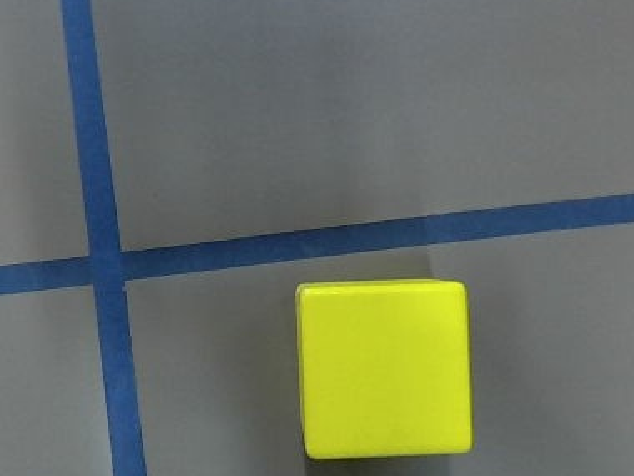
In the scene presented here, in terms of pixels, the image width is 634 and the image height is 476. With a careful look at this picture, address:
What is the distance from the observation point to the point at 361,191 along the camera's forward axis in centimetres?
28.1

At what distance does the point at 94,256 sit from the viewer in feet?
0.91

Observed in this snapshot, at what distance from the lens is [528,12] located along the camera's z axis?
11.12 inches

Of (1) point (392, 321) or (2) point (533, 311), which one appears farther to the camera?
(2) point (533, 311)

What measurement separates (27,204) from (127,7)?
0.08 metres

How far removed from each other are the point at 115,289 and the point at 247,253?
0.160ft

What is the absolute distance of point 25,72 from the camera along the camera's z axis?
277 millimetres

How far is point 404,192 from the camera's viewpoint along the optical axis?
281 mm

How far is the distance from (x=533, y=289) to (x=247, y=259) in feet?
0.34

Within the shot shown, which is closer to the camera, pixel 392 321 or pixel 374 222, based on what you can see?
pixel 392 321

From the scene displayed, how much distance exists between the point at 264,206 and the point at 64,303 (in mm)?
79

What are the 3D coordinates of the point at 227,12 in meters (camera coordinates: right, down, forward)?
(-0.032, -0.079, 0.280)

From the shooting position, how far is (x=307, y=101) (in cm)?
28.0

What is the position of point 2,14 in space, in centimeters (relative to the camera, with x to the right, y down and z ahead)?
(-11.0, -7.8, 27.6)

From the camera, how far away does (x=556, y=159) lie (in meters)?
0.28

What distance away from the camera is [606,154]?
284 mm

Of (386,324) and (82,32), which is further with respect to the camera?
(82,32)

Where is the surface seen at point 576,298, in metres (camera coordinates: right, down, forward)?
(0.094, 0.022, 0.283)

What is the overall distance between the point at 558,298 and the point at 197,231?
13.2 centimetres

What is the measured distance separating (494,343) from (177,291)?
116mm

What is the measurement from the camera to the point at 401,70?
0.28 meters
